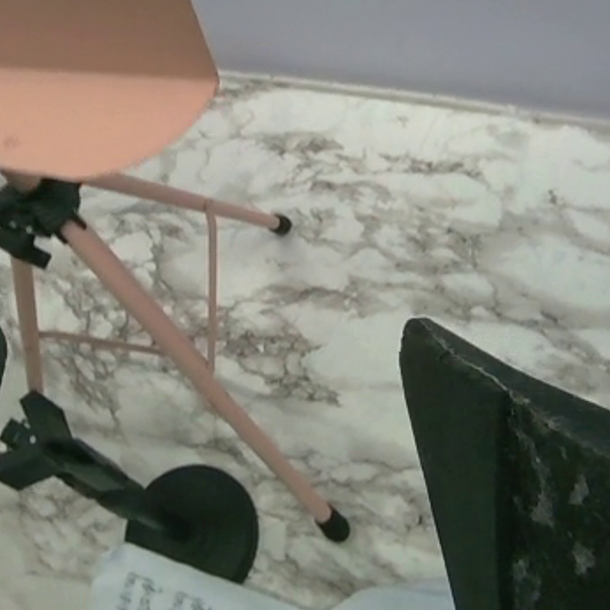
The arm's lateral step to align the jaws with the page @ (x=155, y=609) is 1.8 inches left.
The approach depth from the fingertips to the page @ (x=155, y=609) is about 1.6 inches.
